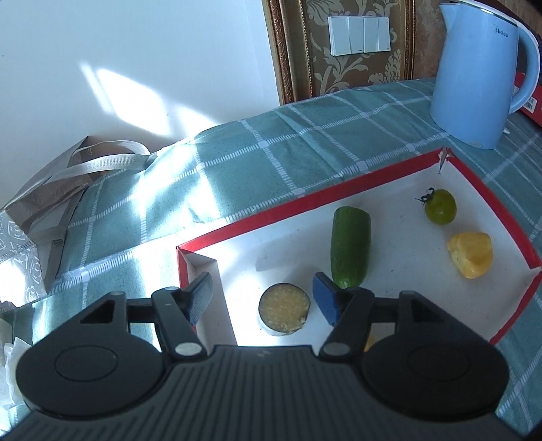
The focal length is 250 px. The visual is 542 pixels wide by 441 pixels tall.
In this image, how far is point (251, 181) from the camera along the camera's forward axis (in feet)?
0.975

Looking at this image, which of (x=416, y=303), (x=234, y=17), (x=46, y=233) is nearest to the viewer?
(x=416, y=303)

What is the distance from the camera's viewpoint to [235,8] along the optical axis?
37.0 centimetres

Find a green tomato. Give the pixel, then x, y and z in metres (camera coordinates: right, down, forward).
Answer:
(440,206), at (0.169, -0.008, 0.198)

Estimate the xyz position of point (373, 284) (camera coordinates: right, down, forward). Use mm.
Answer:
(93, 57, 191)

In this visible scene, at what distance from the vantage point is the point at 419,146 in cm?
29.6

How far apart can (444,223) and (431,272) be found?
0.055m

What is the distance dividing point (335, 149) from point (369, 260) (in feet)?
0.561

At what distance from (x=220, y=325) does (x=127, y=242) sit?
15.4cm

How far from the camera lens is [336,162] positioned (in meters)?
0.292

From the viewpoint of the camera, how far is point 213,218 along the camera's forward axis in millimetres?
267

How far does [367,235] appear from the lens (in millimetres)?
192

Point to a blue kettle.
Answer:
(481, 71)

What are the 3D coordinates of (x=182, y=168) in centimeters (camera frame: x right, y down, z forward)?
(-11.1, -6.5, 33.5)

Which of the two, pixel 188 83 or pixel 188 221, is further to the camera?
pixel 188 83

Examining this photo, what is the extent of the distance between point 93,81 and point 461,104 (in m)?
0.658

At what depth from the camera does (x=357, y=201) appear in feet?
0.787

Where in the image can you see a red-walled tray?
(305,200)

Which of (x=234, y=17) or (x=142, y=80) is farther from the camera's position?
(x=142, y=80)

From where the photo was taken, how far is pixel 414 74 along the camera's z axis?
20.64 inches
